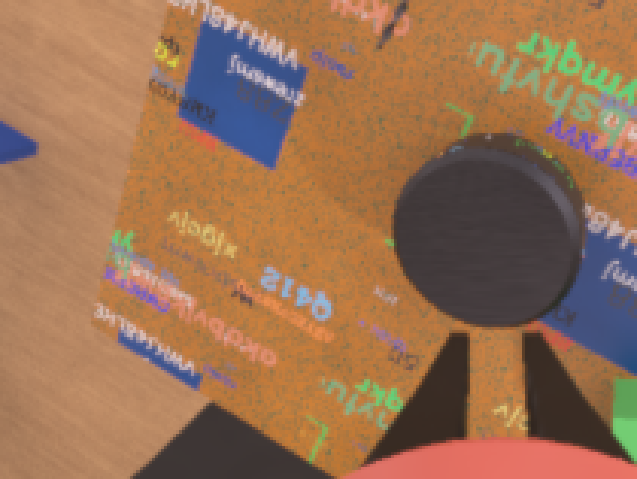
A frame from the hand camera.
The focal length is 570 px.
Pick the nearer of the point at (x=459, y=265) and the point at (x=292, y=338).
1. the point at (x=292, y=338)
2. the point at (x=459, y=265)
2. the point at (x=459, y=265)
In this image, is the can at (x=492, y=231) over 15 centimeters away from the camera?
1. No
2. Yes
2. Yes
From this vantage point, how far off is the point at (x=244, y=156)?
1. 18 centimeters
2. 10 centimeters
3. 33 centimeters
3. 33 centimeters
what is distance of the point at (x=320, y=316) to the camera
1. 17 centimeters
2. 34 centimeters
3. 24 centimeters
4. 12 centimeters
2. 34 centimeters
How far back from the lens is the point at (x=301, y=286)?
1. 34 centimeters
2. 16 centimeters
1. 34 centimeters
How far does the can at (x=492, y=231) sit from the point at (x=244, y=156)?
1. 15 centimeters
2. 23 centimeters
1. 15 centimeters
